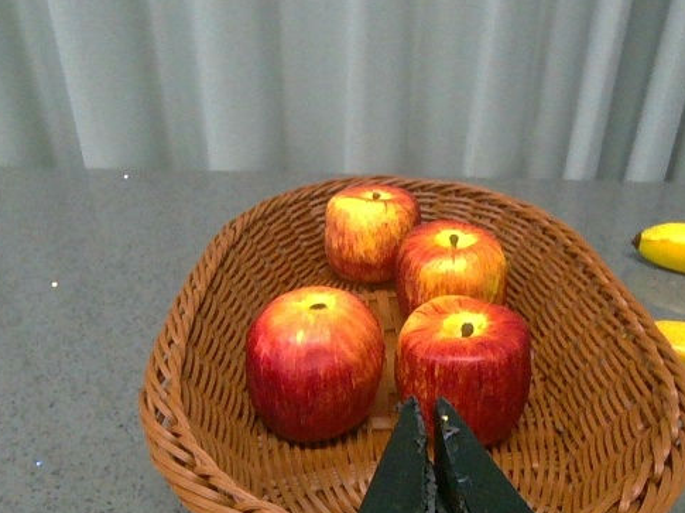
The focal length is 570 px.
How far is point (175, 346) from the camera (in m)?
0.253
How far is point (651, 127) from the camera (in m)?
0.637
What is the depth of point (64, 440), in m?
0.295
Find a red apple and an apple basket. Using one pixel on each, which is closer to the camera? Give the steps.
Red apple: pixel (369, 222), depth ~ 37.6 cm
Apple basket: pixel (598, 455), depth ~ 25.2 cm
Comparison: 25.2 < 37.6
Closer to the camera: apple basket
